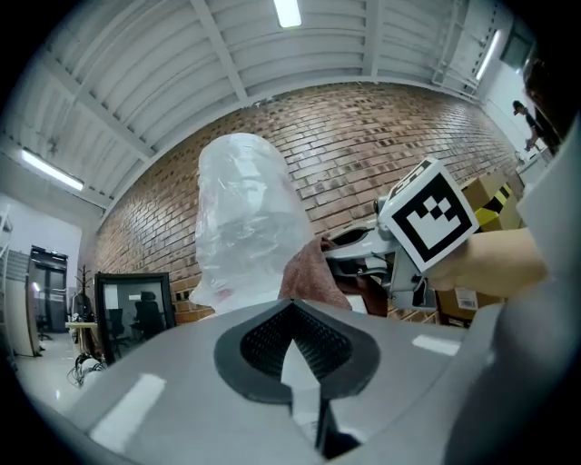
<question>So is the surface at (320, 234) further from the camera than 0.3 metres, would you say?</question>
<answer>yes</answer>
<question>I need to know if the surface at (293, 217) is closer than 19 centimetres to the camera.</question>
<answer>no</answer>
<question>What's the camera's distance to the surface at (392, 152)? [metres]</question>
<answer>Somewhere near 0.632 metres.</answer>
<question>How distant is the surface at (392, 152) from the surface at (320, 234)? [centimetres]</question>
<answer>My estimate is 69.0 centimetres.</answer>
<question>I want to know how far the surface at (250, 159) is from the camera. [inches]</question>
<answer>Its depth is about 10.7 inches.</answer>
